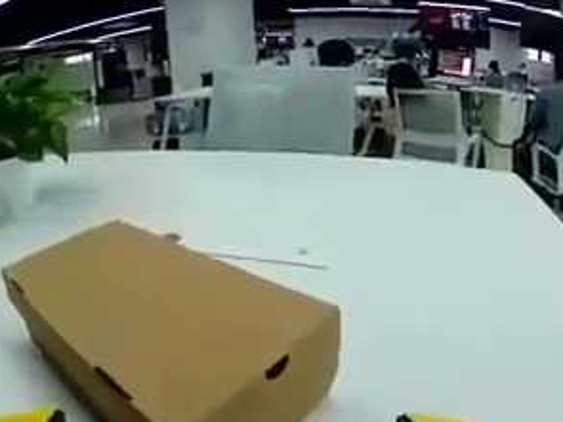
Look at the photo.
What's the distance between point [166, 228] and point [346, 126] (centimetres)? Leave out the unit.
68
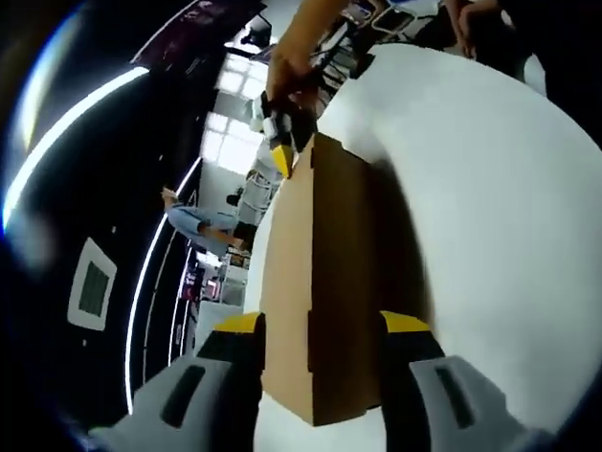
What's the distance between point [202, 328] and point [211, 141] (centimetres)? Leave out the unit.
550
